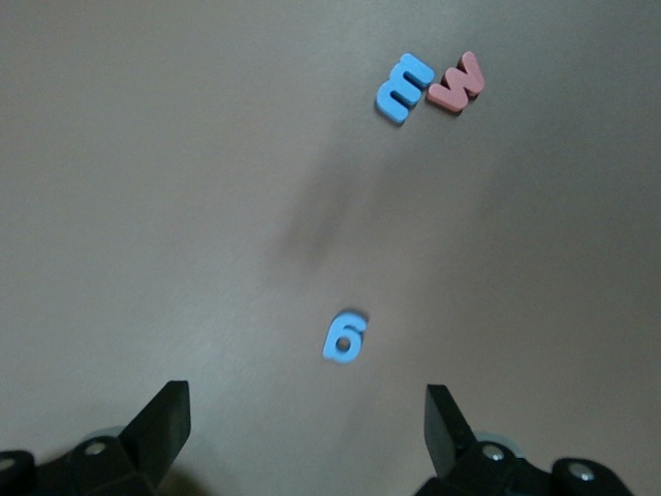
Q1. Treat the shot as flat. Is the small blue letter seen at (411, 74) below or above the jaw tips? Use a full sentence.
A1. In the shot, the small blue letter seen at (411, 74) is above the jaw tips.

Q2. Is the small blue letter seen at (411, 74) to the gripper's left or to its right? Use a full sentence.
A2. Horizontally, the small blue letter seen at (411, 74) is offset from the gripper to the right.

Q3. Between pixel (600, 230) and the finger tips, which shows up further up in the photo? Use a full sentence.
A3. In the photo, pixel (600, 230) appears further up.

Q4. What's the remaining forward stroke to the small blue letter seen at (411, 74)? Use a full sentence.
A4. For the fingertips to be even with the small blue letter seen at (411, 74), the arm must advance 9.9 centimetres.

